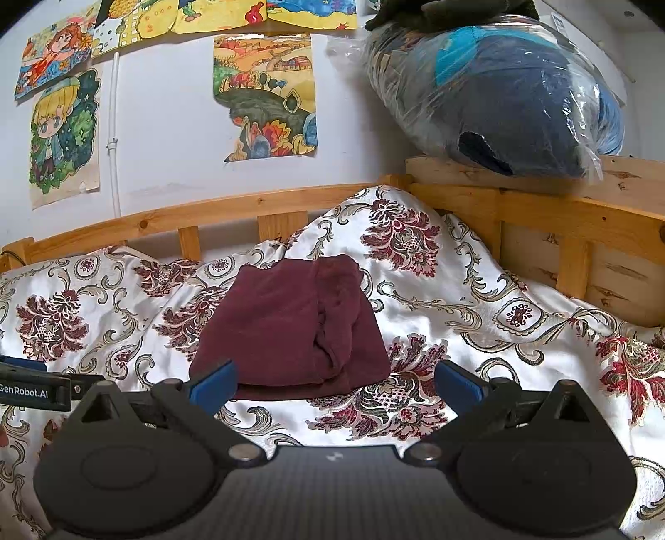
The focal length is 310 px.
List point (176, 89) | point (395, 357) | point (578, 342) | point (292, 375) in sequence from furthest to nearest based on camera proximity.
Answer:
point (176, 89)
point (395, 357)
point (292, 375)
point (578, 342)

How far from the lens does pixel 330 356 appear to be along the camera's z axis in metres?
0.305

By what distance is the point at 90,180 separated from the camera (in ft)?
1.872

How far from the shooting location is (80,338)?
40.5 centimetres

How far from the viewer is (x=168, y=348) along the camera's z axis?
1.342ft

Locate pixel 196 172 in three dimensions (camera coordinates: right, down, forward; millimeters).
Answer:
(-343, -292, 664)

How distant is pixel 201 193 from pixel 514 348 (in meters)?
0.719

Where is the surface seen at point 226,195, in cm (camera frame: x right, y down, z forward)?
(-27.1, -23.6, 70.4)

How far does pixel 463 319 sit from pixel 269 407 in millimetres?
268

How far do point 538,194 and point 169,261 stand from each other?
2.502 ft

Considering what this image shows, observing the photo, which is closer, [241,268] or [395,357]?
[395,357]

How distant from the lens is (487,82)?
0.328 metres

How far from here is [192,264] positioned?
63.3 centimetres

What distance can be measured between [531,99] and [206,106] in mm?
694

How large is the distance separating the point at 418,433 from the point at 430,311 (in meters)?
0.194

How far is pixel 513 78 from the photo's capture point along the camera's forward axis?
288 mm

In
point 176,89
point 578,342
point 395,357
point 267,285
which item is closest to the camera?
point 578,342

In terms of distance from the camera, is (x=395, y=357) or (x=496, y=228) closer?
(x=395, y=357)

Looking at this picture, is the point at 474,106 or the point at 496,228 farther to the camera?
the point at 496,228

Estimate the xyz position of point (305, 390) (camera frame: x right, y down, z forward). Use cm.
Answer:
(-3.4, 10.6, 32.2)

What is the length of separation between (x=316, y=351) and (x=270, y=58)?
74.0 cm

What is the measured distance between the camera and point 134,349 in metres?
0.405

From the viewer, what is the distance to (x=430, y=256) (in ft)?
1.730
